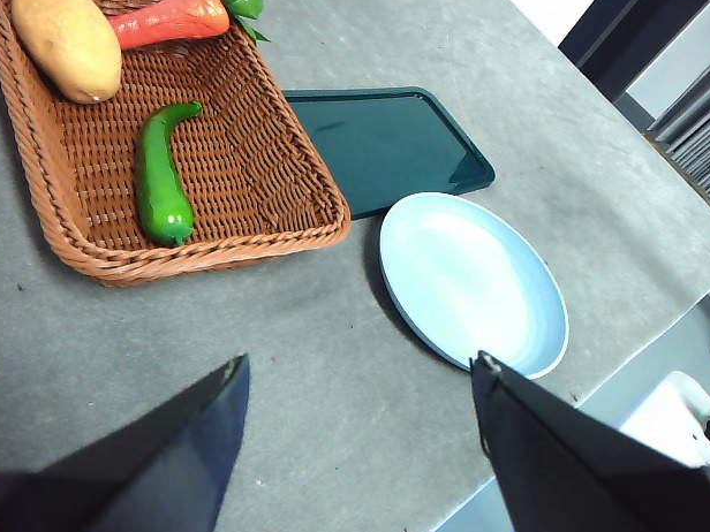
Prompt: What's the camera depth reading for the dark green tray at x=389, y=143? (in meters) No need to be exact.
Response: 0.57 m

Prompt: What's the camera depth reading for the point at x=15, y=113? (in meters) No need to be exact.
Response: 0.31 m

Prompt: What's the camera depth reading for the brown wicker basket at x=279, y=160? (in meters) No need to be exact.
Response: 0.41 m

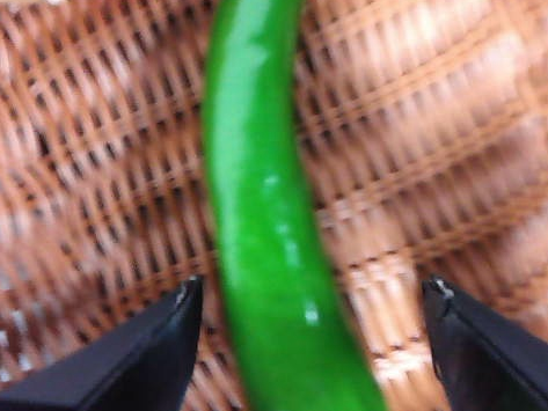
Prompt: What's the camera depth reading for the point at x=56, y=183? (in meters) No need to be exact.
Response: 0.15 m

Prompt: What's the camera depth reading for the point at x=262, y=374? (in meters) No need to be exact.
Response: 0.12 m

Prompt: What's the camera depth reading for the basket at x=490, y=140? (in meters) No need to be exact.
Response: 0.14 m

